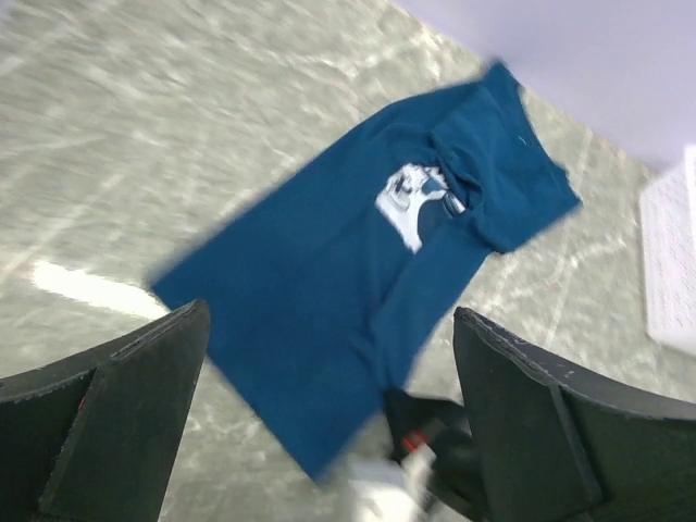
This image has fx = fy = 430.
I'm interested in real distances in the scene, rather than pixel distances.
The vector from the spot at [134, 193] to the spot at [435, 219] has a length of 34 cm.
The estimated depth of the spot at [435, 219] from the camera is 53 cm.
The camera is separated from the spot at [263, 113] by 46 cm.
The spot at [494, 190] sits 58 cm from the camera.
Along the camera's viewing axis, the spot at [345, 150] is 49 cm out.
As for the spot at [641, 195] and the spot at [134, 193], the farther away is the spot at [641, 195].
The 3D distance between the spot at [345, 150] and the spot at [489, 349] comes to 41 cm.
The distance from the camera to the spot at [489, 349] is 11 cm.
